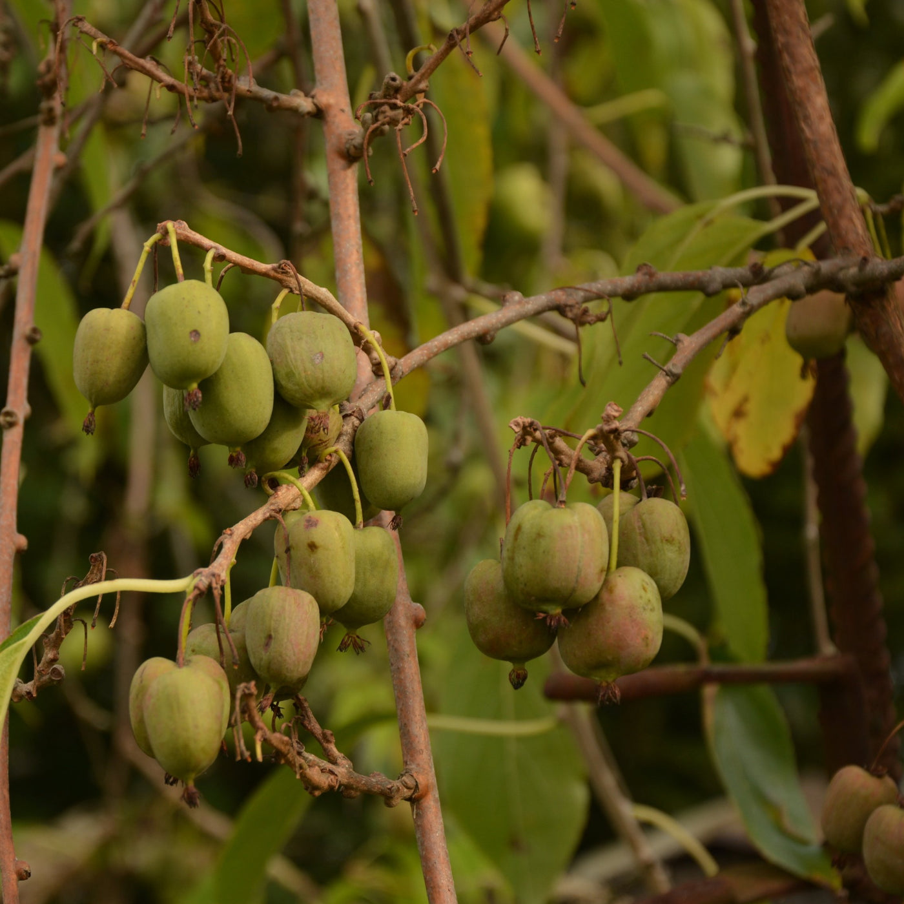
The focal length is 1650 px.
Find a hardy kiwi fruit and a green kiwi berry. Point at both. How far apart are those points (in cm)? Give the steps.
Hardy kiwi fruit: at (503, 622), depth ≈ 35.2 cm
Green kiwi berry: at (615, 629), depth ≈ 34.4 cm
Difference in the image plane ≈ 2.3 cm
Depth difference = 35.2 − 34.4 = 0.8 cm
Distance = √(difference in the image plane² + depth difference²) = √(2.3² + 0.8²) = 2.4 cm
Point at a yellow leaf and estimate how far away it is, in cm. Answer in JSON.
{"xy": [760, 392], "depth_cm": 51.2}
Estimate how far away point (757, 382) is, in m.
0.512
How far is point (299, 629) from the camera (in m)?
0.323
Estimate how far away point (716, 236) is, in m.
0.498
